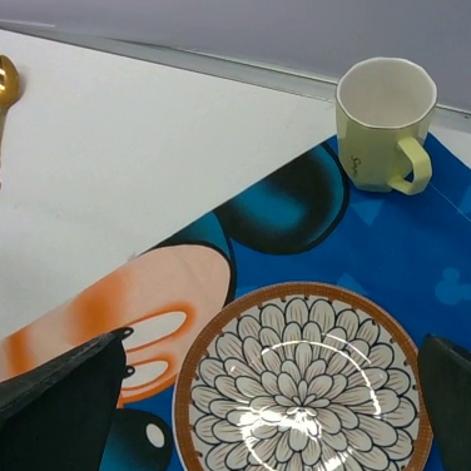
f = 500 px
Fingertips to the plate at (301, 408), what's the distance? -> about 27.7 centimetres
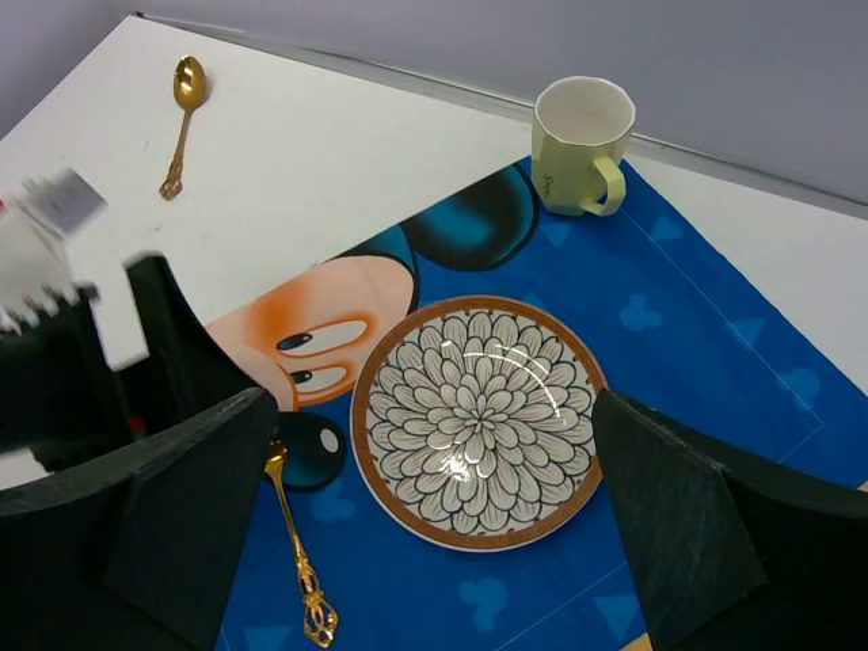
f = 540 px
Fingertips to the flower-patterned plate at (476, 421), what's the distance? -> about 30.1 centimetres
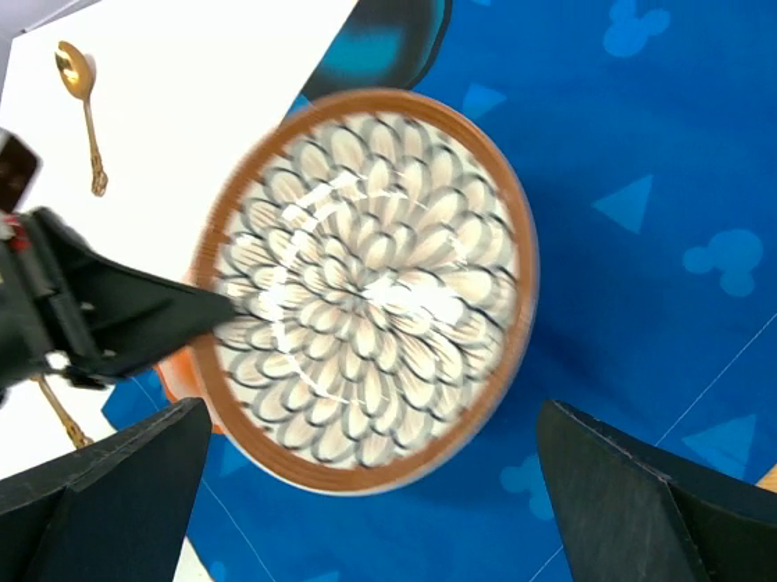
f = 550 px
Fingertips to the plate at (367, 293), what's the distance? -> about 15.4 centimetres
